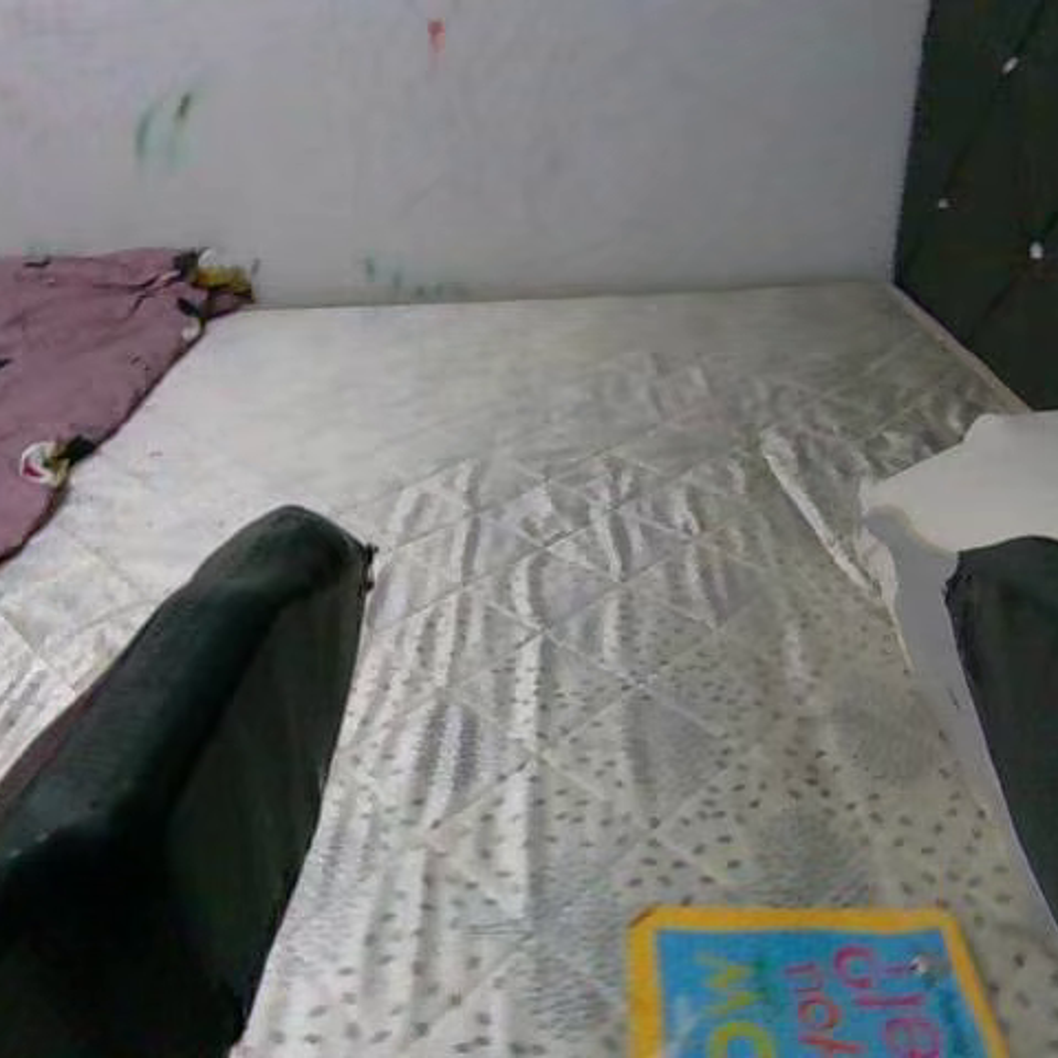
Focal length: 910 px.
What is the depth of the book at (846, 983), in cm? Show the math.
Actual size ≈ 18.8 cm
Edges: (629, 983), (981, 983)
Apparent size = 981 − 629 = 352 px
Depth = focal length × actual size ÷ apparent size = 910 × 18.8 ÷ 352 = 48.6 cm
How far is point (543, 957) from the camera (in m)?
0.503
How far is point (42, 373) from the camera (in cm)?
120.8
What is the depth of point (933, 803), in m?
0.589
